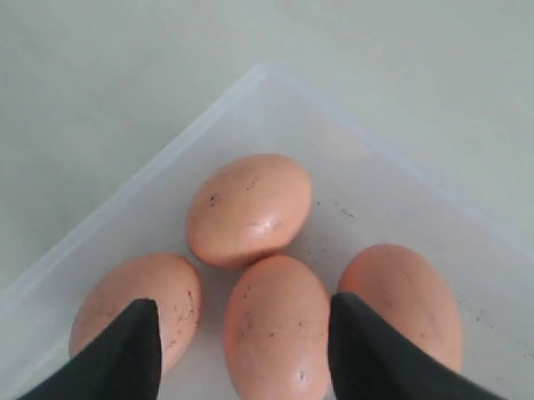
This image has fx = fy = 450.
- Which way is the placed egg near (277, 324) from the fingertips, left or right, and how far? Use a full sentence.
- The TCP must translate sideways to align with the placed egg near (277, 324), by 1.2 centimetres to the right.
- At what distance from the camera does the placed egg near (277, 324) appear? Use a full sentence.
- The placed egg near (277, 324) sits 15.2 centimetres from the camera.
